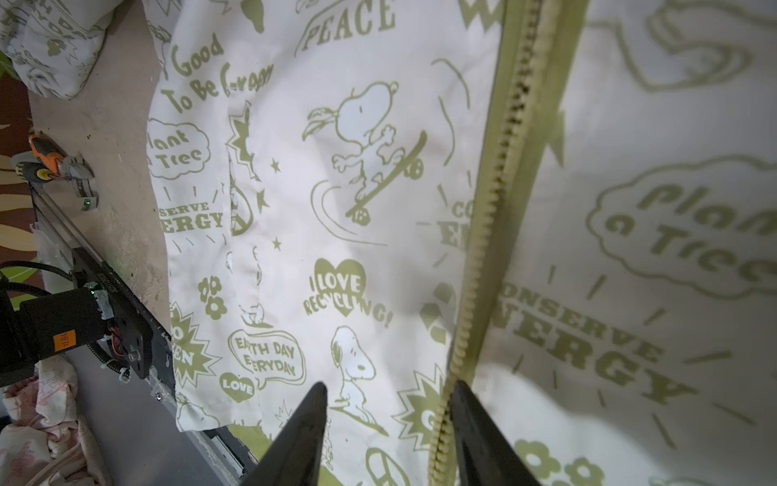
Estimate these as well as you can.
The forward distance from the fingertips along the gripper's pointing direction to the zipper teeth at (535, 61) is 3 centimeters.
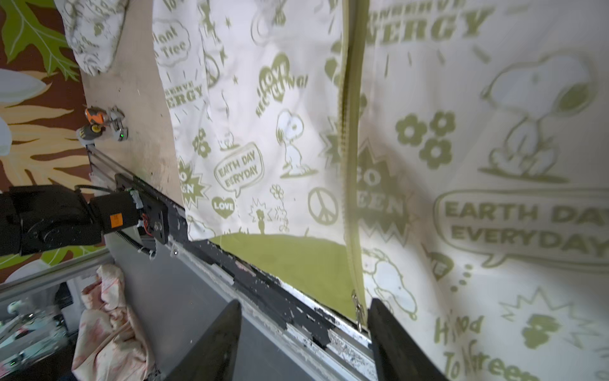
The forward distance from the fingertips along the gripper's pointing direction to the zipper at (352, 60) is 9 centimeters.
